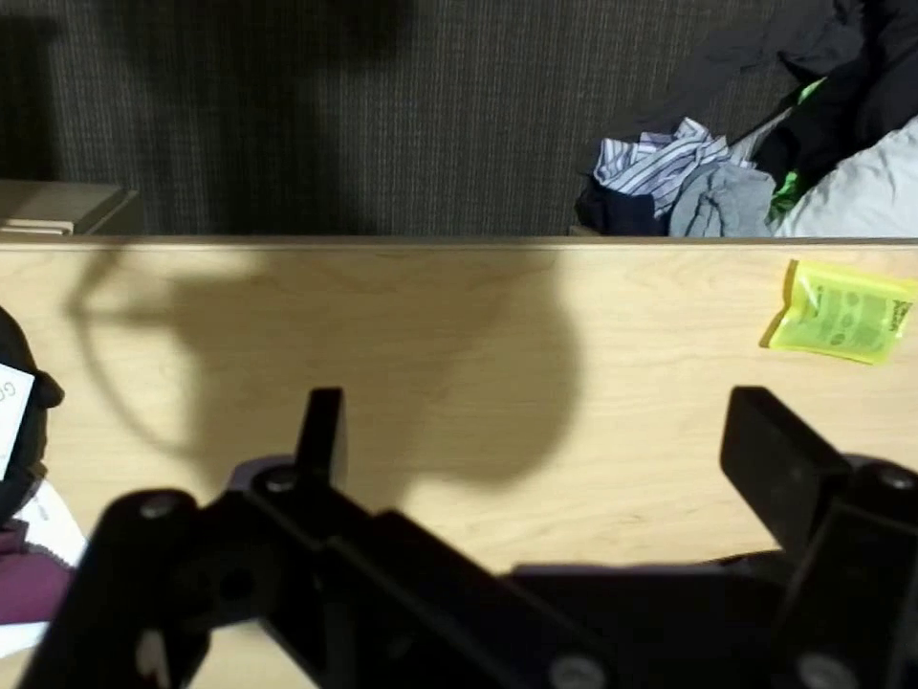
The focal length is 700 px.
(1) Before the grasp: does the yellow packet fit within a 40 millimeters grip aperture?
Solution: no
